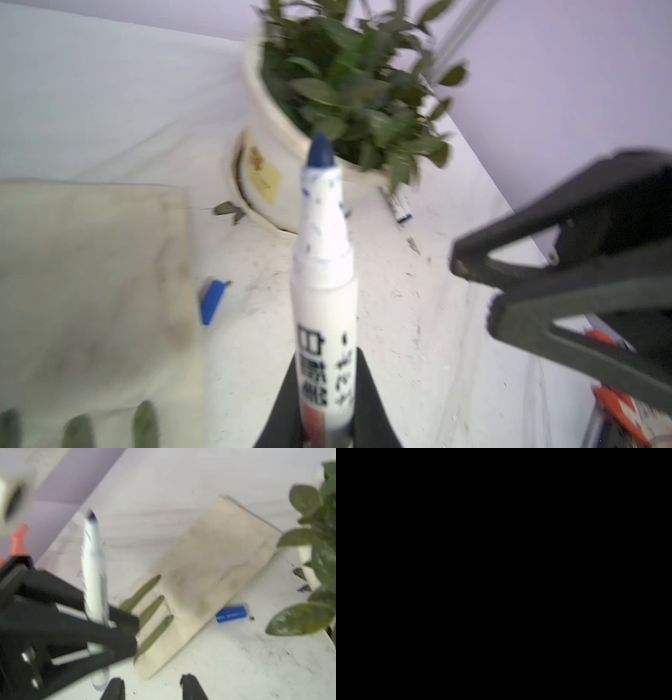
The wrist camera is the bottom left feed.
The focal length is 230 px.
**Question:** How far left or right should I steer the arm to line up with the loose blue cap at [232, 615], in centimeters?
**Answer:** right 10.1 centimeters

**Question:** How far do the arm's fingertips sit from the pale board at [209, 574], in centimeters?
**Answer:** about 22.7 centimeters

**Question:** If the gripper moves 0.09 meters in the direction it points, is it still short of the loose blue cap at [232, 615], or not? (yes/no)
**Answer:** yes

